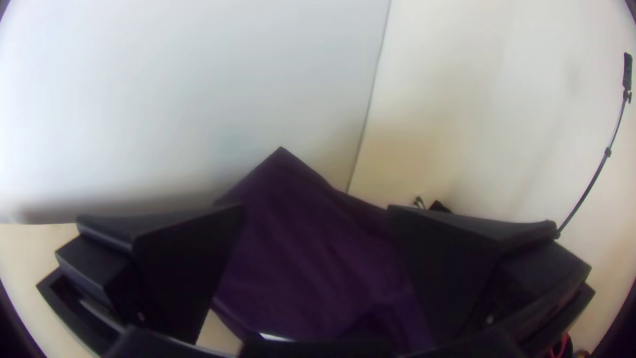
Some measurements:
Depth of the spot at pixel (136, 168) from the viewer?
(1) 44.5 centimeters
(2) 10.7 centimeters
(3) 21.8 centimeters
(1) 44.5 centimeters
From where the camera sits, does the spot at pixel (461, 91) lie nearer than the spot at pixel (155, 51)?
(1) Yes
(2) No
(2) No
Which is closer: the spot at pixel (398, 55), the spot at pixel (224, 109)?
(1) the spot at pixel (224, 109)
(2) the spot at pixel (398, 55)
(1) the spot at pixel (224, 109)
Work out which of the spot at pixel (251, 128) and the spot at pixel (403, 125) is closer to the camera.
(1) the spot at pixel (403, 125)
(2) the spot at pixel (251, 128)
(2) the spot at pixel (251, 128)
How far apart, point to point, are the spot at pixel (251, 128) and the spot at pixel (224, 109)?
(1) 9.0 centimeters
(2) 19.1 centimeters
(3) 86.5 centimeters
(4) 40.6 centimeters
(1) 9.0 centimeters
